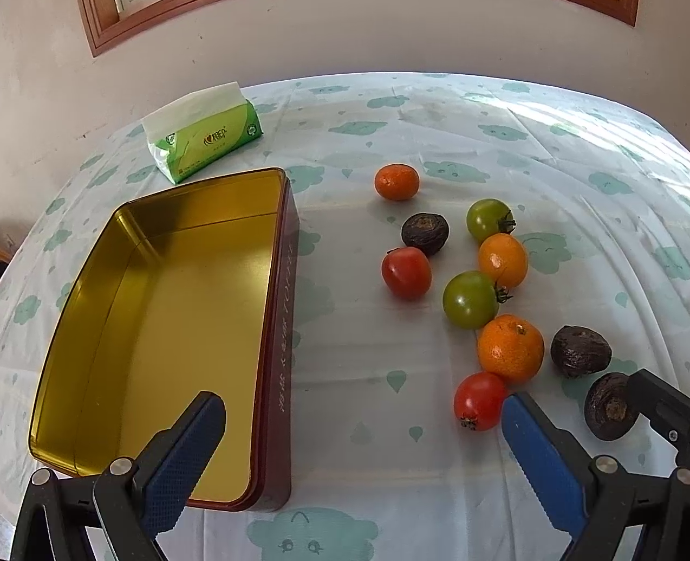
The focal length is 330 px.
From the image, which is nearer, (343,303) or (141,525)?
(141,525)

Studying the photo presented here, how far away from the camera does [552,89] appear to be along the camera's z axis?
499 millimetres

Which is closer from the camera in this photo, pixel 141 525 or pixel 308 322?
pixel 141 525

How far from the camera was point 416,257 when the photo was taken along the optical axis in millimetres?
209

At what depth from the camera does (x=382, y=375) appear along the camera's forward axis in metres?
0.190

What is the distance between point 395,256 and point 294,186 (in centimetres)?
15.7

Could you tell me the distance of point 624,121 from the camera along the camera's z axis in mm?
428

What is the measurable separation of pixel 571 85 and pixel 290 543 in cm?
108.5

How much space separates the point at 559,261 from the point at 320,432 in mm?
219

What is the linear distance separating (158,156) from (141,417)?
301 millimetres

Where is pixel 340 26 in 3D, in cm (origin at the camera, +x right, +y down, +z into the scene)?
(-2.0, -61.6, 63.9)

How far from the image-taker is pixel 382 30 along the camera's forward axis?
0.639 meters

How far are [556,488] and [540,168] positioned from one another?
13.66 inches

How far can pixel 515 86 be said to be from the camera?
19.53 inches

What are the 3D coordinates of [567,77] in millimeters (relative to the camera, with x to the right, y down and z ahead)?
(598, -574, 639)

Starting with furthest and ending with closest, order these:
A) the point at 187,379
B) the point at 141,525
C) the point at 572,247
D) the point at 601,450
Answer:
the point at 572,247, the point at 187,379, the point at 601,450, the point at 141,525

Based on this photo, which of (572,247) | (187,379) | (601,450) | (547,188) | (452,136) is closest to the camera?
(601,450)

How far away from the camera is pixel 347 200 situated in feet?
0.968

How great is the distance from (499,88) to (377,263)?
0.480m

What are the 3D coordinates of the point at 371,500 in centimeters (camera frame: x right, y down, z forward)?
(1.2, 11.3, 14.5)

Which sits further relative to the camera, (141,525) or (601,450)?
(601,450)

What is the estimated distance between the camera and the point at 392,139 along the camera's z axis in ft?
1.187

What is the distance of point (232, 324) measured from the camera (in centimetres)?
22.4
